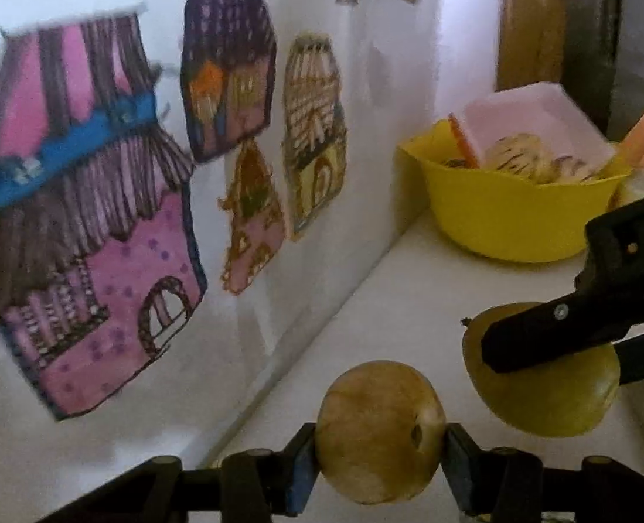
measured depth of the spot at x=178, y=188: 13.6 centimeters
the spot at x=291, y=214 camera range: 20.9 centimeters
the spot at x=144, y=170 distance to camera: 12.2 centimeters
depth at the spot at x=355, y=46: 26.0 centimeters
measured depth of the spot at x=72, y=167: 10.1 centimeters
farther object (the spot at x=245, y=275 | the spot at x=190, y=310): the spot at x=245, y=275
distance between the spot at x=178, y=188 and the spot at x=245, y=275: 5.3 centimeters
